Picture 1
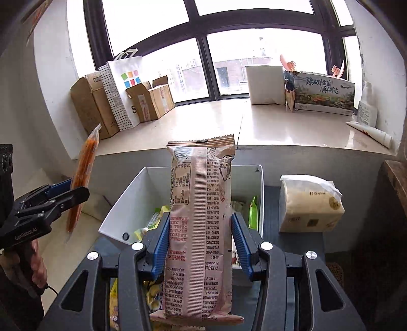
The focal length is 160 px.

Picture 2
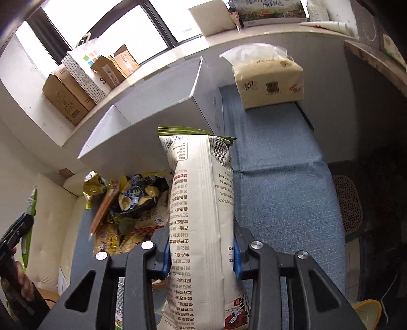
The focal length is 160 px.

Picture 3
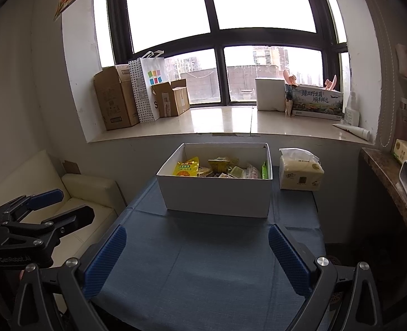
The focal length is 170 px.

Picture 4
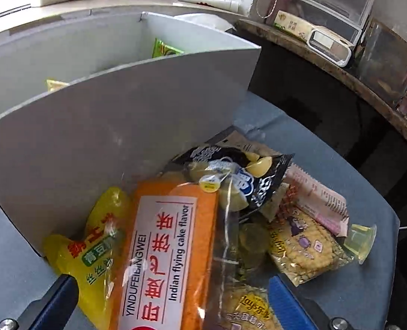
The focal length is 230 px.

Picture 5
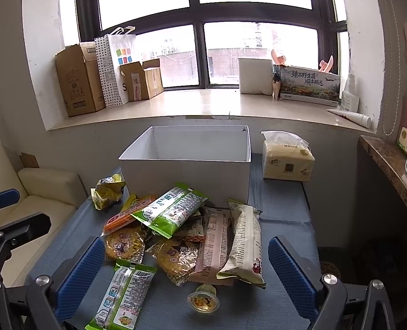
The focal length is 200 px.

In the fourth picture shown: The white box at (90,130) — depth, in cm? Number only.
11.8
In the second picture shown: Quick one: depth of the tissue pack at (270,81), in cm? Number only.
22.7
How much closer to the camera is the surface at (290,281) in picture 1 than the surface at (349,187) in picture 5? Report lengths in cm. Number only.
42.4
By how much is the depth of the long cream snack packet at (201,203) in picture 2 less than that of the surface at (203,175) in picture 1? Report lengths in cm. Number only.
2.9
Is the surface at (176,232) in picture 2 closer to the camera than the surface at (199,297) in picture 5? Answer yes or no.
yes
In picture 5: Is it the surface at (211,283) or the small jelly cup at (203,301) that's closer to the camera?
small jelly cup at (203,301)
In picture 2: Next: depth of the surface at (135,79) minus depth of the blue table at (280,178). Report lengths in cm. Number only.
25.8
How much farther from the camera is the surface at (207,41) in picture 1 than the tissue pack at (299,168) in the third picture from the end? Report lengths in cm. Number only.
16.7
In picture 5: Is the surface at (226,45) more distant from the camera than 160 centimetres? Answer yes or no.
no
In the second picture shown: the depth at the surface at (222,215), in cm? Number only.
8.9
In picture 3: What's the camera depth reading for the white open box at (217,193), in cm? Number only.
40.9
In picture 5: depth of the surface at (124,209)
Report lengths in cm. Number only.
41.4
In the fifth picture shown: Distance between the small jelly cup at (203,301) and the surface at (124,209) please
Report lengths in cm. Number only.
27.6
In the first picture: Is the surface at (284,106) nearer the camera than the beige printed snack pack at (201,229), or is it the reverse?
beige printed snack pack at (201,229)
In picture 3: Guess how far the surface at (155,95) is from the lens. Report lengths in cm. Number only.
94.2
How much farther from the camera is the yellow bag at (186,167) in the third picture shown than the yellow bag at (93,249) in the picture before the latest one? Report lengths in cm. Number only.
38.1
